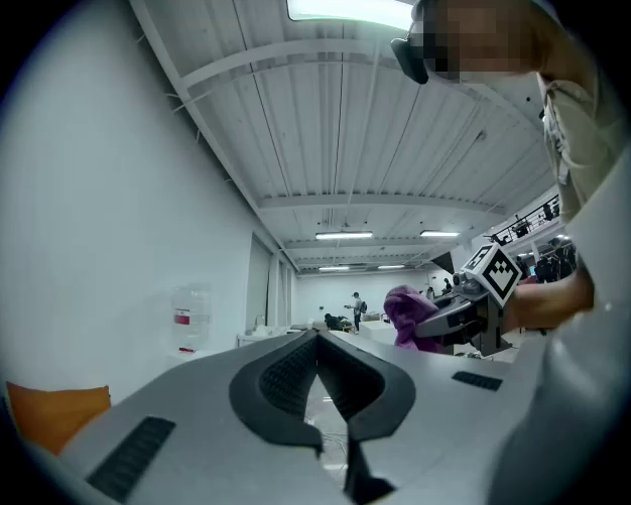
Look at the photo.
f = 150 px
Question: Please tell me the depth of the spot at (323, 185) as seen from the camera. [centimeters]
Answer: around 244.3 cm

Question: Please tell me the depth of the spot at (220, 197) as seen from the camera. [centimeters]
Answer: around 178.0 cm

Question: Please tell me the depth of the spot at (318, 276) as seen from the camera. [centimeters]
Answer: around 532.6 cm

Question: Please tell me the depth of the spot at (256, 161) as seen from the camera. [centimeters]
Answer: around 188.0 cm

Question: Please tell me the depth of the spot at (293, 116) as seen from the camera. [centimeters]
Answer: around 133.1 cm

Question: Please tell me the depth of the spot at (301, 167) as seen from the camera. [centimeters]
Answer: around 205.5 cm

